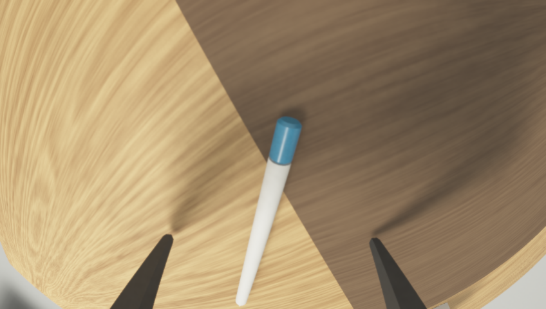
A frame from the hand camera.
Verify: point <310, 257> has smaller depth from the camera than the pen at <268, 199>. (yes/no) No
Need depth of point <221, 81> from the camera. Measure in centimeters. It's roughly 6.5 cm from the lens.
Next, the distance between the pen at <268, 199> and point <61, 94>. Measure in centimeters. Best guess: 10.2 cm.
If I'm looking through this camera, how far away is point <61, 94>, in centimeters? 6.4 cm.
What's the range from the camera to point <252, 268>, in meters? That's 0.101 m.
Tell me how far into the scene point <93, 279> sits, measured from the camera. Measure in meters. It's 0.154 m away.
